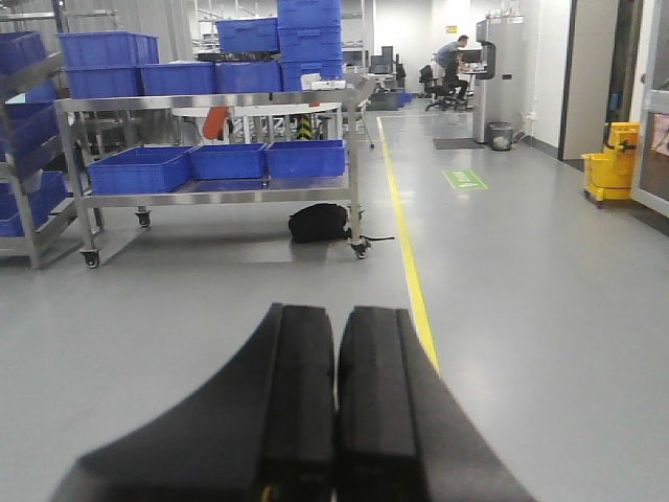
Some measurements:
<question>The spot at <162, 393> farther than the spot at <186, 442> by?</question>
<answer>1.56 metres</answer>
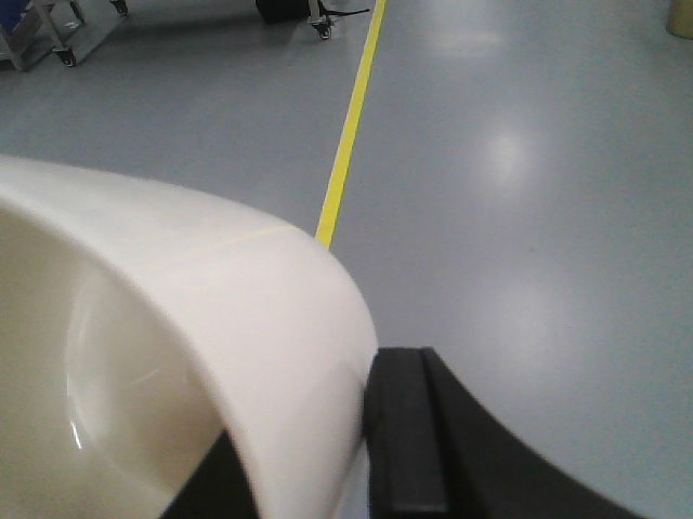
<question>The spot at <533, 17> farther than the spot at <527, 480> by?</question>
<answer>2.39 metres</answer>
